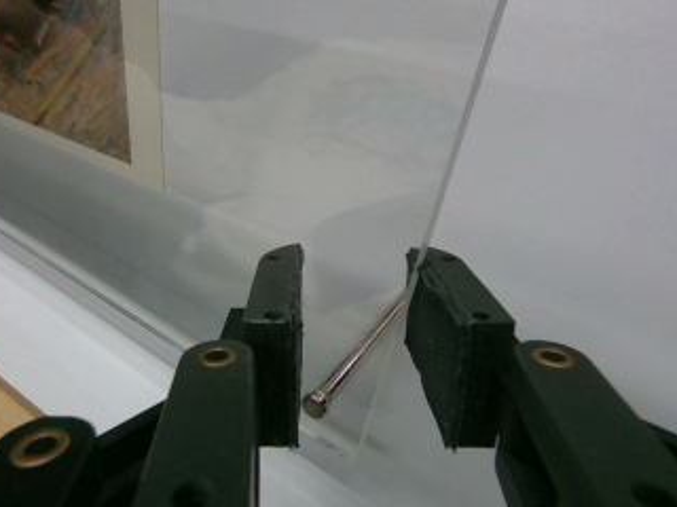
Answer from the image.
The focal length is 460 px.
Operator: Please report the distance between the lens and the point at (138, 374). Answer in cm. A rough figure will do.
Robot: 16 cm, roughly.
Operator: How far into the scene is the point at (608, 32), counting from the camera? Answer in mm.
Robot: About 275 mm.
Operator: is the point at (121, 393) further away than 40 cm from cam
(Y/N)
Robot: N
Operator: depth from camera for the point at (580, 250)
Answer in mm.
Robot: About 184 mm from the camera.
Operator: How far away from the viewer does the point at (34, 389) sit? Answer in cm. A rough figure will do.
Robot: Depth: 16 cm.
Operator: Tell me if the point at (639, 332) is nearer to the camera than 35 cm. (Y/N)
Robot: Y
